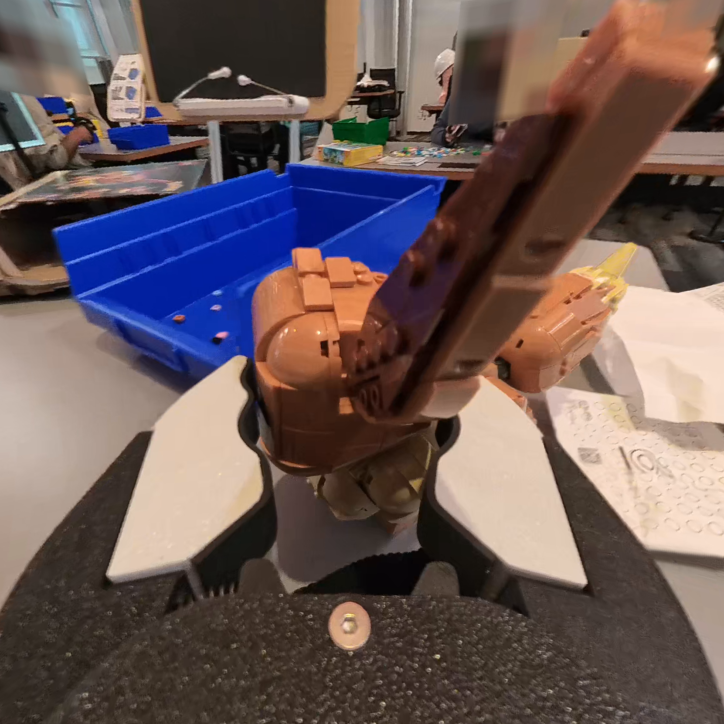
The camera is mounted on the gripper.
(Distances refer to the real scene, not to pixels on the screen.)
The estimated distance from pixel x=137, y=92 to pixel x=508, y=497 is 3.374 meters.
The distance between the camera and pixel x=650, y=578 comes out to 0.060 meters.
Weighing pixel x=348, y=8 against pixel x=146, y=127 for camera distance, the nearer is pixel x=348, y=8.
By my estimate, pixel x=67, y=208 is 0.532 meters from the camera.
